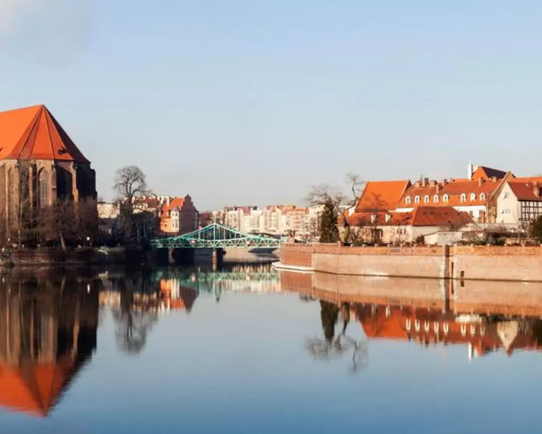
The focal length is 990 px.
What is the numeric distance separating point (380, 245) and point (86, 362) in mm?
45455

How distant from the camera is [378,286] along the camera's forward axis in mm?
60418

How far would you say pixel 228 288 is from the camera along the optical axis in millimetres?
67550

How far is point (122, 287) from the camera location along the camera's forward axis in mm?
64281

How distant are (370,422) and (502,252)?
39057 mm

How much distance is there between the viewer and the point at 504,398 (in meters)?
22.8

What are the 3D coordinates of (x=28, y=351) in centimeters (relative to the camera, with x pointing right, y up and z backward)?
(-751, -416, -3006)

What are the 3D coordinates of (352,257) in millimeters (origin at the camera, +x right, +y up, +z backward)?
(5615, -2858, -68663)

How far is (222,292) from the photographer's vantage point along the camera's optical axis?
63.4 m

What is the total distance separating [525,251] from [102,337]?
1168 inches

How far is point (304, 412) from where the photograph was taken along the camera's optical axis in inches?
812

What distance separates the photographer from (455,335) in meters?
36.5

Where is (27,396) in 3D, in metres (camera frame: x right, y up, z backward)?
(-5.49, -4.05, -21.93)

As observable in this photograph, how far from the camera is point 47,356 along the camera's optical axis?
29.3 m

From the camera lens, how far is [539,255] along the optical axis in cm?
5529
